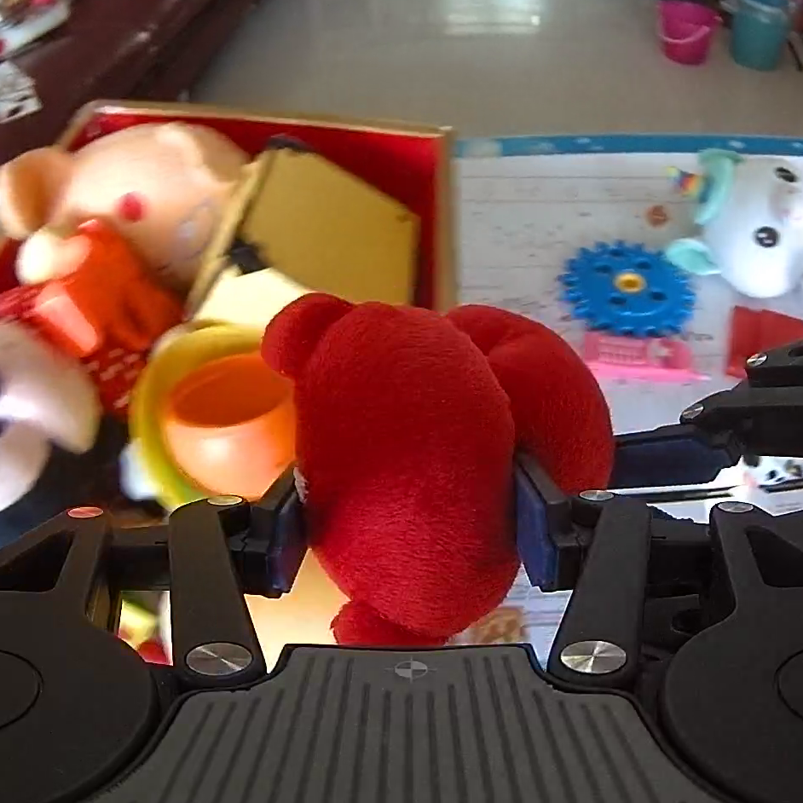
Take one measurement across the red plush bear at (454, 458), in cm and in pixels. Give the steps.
True span ≈ 6.6 cm
Endpoints: (416, 308), (492, 609)
Span in pixels = sqrt((492 - 416)^2 + (609 - 308)^2) = 310 px
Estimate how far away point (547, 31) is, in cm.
200.0
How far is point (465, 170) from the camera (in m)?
0.689
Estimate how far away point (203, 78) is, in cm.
189.1
